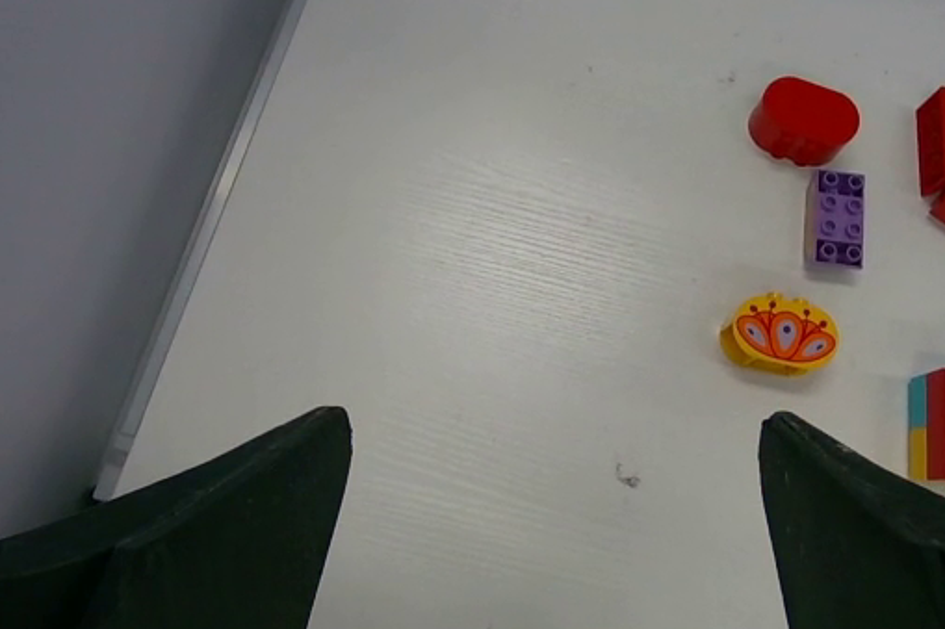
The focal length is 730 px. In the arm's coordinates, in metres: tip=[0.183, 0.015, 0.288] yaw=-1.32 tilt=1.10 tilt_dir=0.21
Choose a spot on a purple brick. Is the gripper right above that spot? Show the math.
Purple brick: pixel (838, 218)
Spot straight below the gripper: (530, 474)
Offset right in the picture ≈ 0.186 m
Offset up in the picture ≈ 0.156 m
Picture right, in the arm's axes = (cos(yaw), sin(yaw)) = (cos(-1.32), sin(-1.32)) = (0.248, -0.969)
Picture up, in the arm's axes = (-sin(yaw), cos(yaw)) = (0.969, 0.248)
Move = offset right × picture right + offset up × picture up = 0.186 × (0.248, -0.969) + 0.156 × (0.969, 0.248) = (0.197, -0.142) m
New position = tip + move = (0.183, 0.015) + (0.197, -0.142) = (0.380, -0.127) m
Length of the move = √(0.197² + (-0.142)²) = 0.243 m
Lined up (within 0.02 m)? 0.243 ≥ 0.02, so no
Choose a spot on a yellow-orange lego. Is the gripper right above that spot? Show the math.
Yellow-orange lego: pixel (782, 336)
Spot straight below the gripper: (530, 474)
Offset right in the picture ≈ 0.143 m
Offset up in the picture ≈ 0.077 m
Picture right, in the arm's axes = (cos(yaw), sin(yaw)) = (cos(-1.32), sin(-1.32)) = (0.248, -0.969)
Picture up, in the arm's axes = (-sin(yaw), cos(yaw)) = (0.969, 0.248)
Move = offset right × picture right + offset up × picture up = 0.143 × (0.248, -0.969) + 0.077 × (0.969, 0.248) = (0.110, -0.119) m
New position = tip + move = (0.183, 0.015) + (0.110, -0.119) = (0.293, -0.104) m
Length of the move = √(0.110² + (-0.119)²) = 0.162 m
Lined up (within 0.02 m)? 0.162 ≥ 0.02, so no
